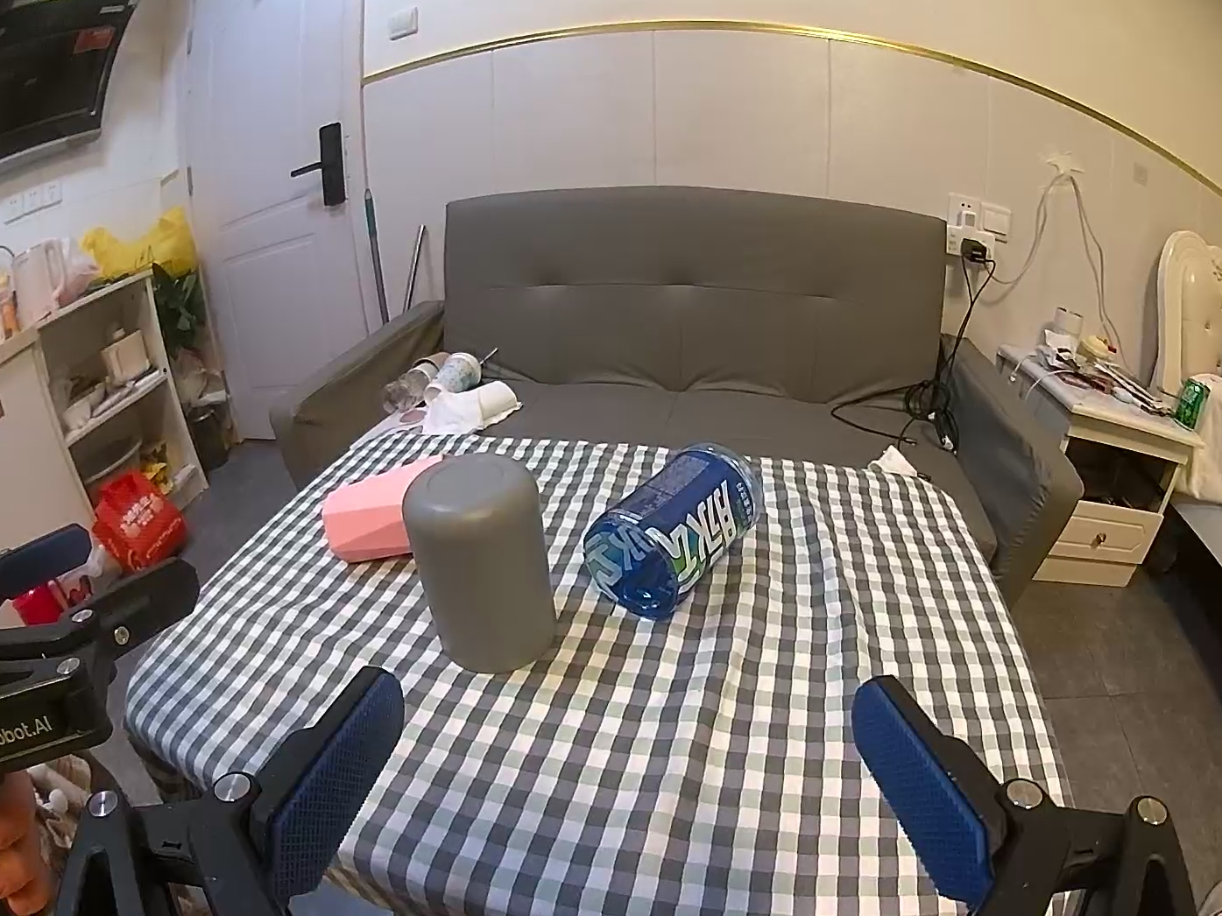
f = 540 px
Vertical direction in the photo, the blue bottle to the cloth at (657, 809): down.
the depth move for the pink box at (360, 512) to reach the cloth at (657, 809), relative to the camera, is closer
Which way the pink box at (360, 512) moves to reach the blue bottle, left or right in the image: right.
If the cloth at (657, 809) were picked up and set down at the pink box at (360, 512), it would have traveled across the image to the left.
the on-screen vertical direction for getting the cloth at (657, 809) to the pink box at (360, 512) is up
